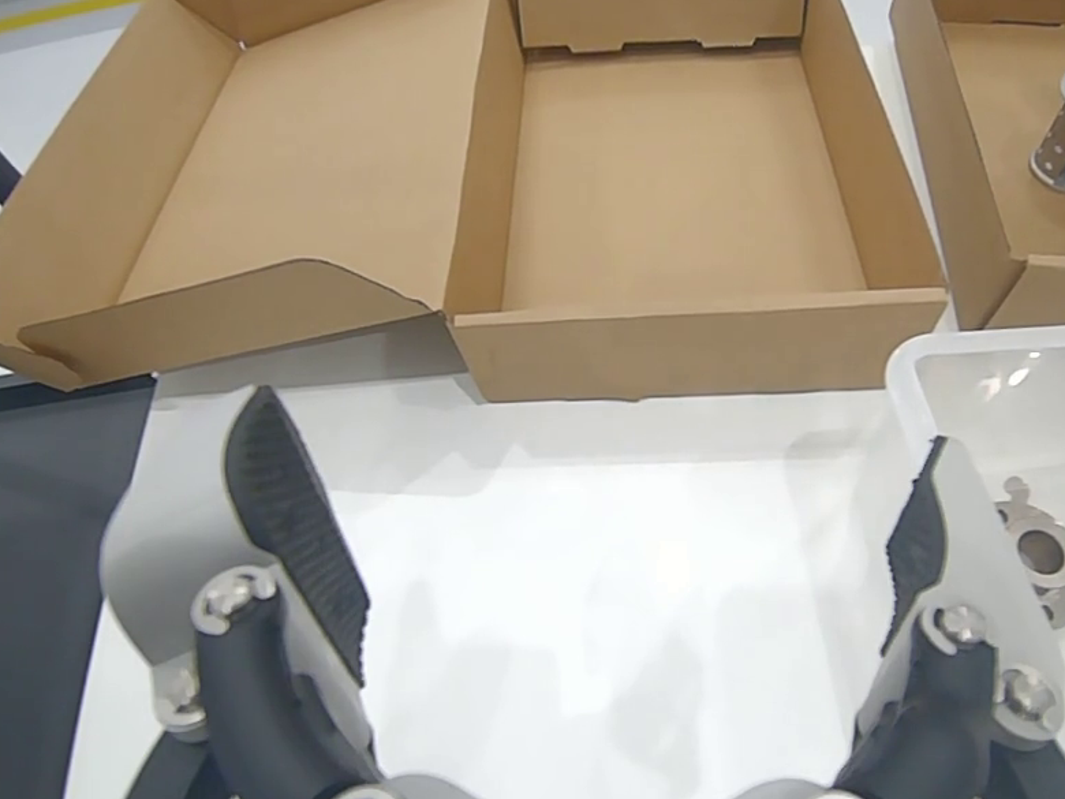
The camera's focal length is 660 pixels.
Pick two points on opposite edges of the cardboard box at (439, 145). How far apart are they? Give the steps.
True size ≈ 45.5 cm
Endpoints: (54, 135), (900, 159)
Apparent size = √((900 - 54)² + (159 - 135)²) = 846 px
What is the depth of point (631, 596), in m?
0.276
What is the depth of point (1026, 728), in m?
0.076
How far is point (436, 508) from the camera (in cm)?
30.3
